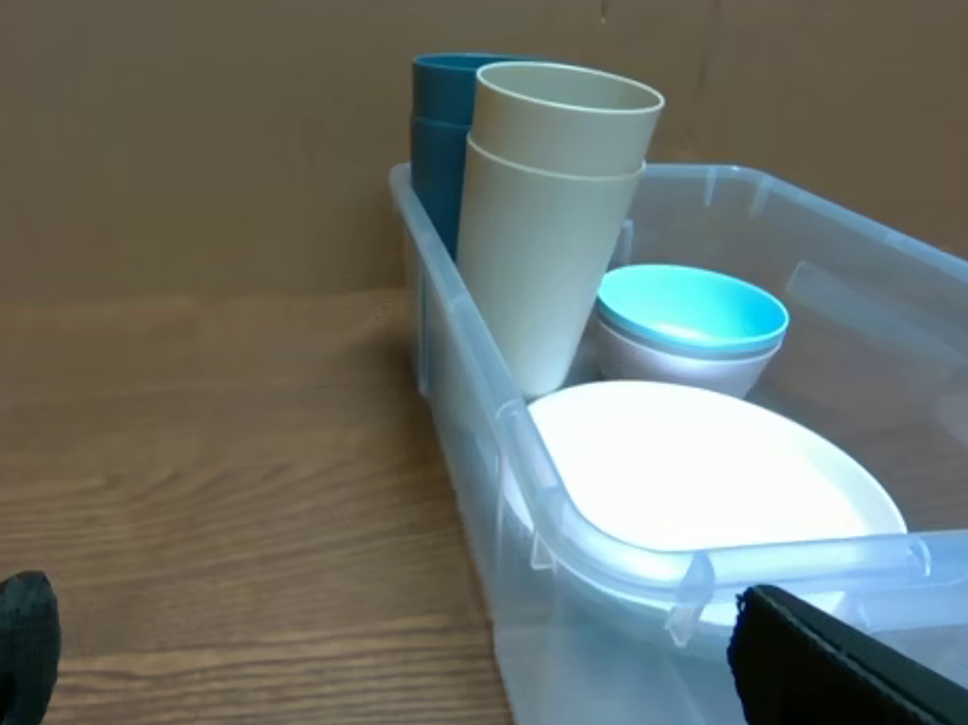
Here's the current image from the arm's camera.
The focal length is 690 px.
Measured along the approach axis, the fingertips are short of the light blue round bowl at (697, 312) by 357 millimeters.
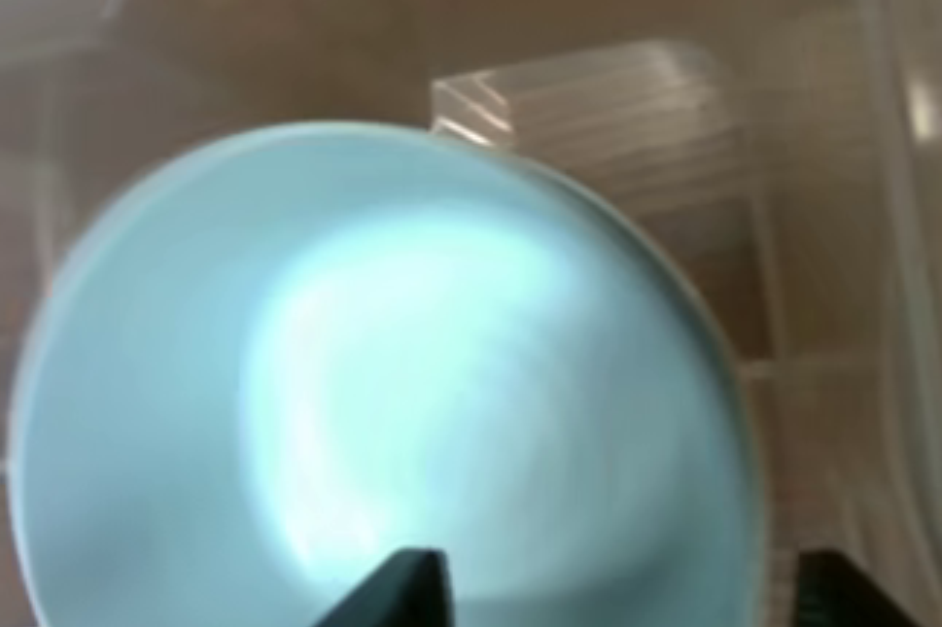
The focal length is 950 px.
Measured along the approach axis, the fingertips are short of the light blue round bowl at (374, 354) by 84 millimeters.
